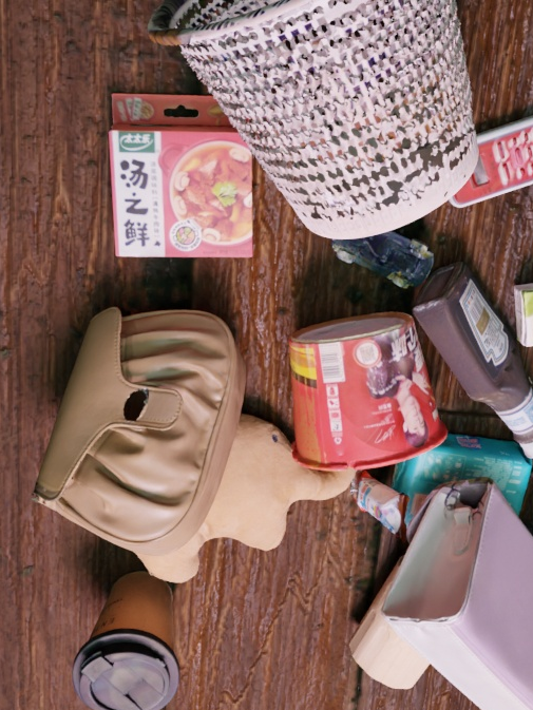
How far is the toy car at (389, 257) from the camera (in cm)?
83.9
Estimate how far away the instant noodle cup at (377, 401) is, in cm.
83.4
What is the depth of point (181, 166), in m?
0.771
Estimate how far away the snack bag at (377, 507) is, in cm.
89.5
